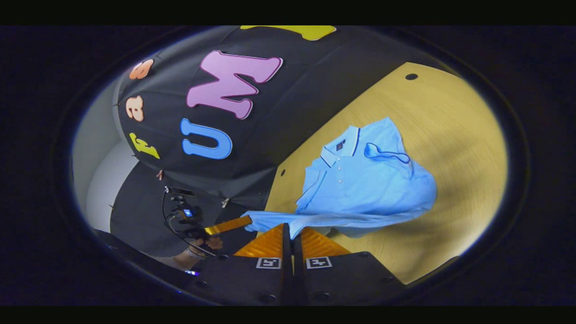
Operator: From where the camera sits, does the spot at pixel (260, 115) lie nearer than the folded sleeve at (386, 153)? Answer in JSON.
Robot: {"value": false}
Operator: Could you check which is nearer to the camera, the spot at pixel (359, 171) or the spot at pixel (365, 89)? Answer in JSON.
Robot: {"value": "spot at pixel (359, 171)"}
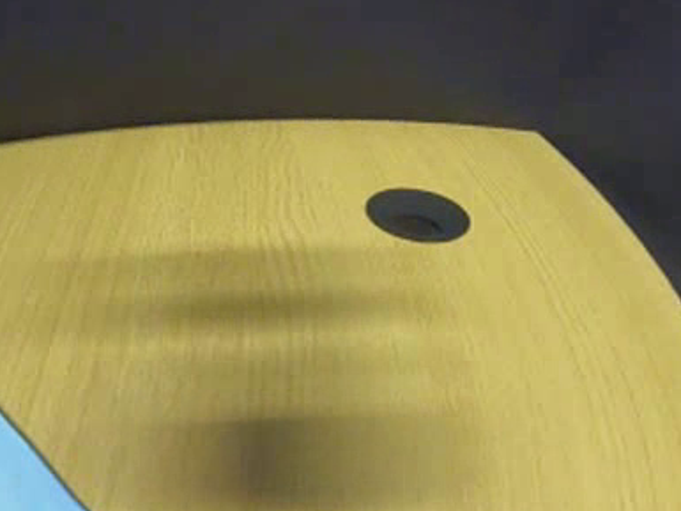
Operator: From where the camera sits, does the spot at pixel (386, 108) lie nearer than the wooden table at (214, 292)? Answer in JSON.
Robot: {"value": false}
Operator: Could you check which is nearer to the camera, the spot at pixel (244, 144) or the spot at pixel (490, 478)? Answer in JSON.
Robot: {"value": "spot at pixel (490, 478)"}
